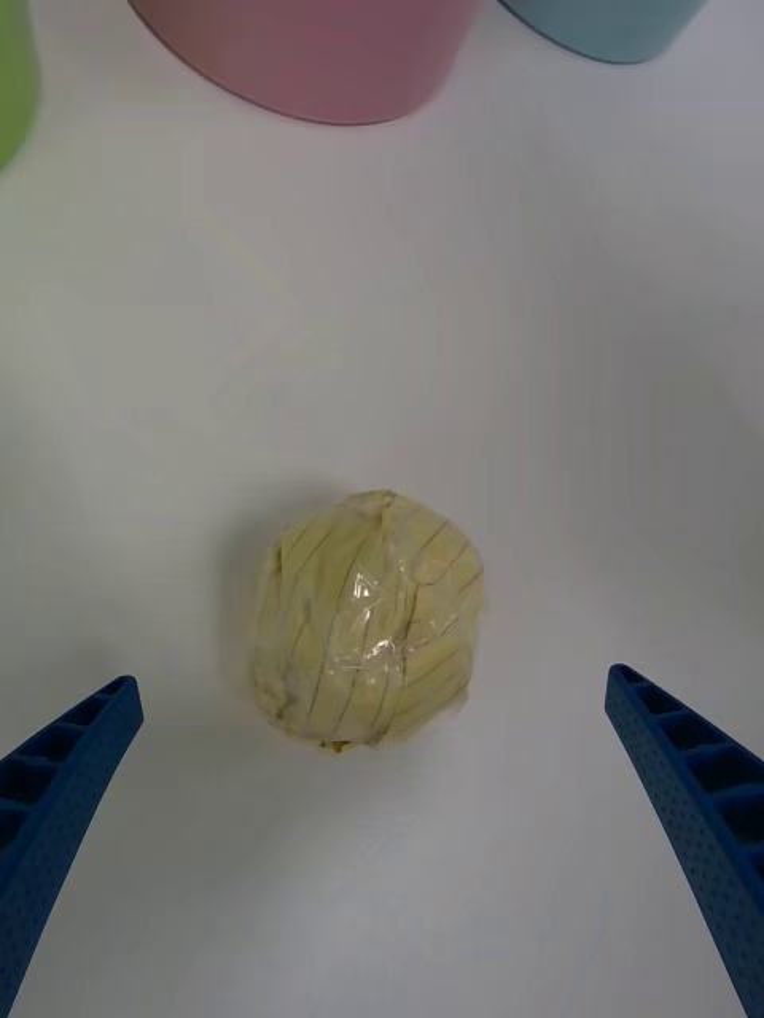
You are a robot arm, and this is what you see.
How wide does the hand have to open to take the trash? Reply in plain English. About 5.8 cm across.
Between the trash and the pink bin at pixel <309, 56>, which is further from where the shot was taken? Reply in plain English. the pink bin
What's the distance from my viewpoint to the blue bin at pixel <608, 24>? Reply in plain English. Close to 30.2 cm.
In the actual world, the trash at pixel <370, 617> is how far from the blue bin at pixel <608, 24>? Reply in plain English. Roughly 32.7 cm in a straight line.
